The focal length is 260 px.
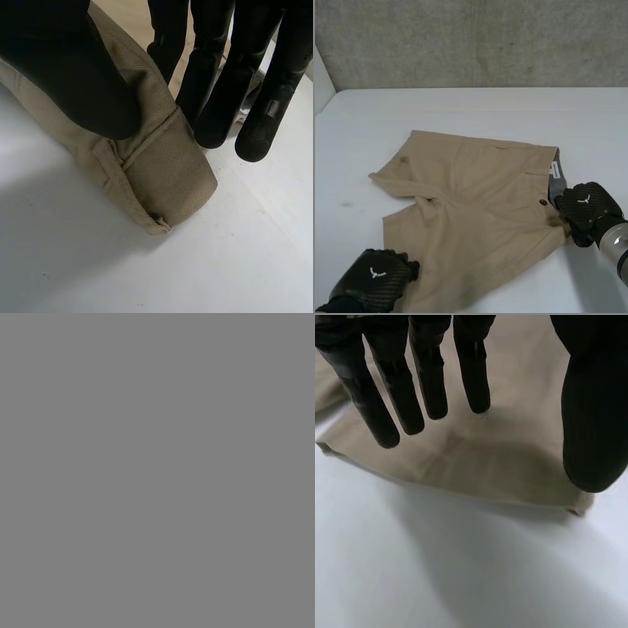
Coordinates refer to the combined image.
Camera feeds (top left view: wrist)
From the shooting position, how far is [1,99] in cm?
15.6

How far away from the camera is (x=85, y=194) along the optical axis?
148 mm

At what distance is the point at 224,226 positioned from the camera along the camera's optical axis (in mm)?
187

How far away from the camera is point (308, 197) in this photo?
0.894 ft

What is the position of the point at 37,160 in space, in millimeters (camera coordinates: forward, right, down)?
(145, -65, 2)

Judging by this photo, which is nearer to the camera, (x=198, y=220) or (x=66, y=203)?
(x=66, y=203)

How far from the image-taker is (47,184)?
141 millimetres

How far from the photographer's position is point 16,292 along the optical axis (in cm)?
10.9

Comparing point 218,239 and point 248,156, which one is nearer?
point 248,156

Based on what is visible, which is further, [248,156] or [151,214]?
[151,214]

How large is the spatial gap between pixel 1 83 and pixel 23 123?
1.26 inches

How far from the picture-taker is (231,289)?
0.520ft

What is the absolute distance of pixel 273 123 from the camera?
11.1cm

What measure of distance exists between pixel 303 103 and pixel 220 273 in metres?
0.42

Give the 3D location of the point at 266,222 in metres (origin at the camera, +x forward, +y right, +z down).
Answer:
(0.213, 0.094, 0.057)

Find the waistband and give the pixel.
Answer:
(164, 169)

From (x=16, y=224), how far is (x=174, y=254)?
3.40 inches

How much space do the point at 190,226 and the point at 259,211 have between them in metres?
0.08
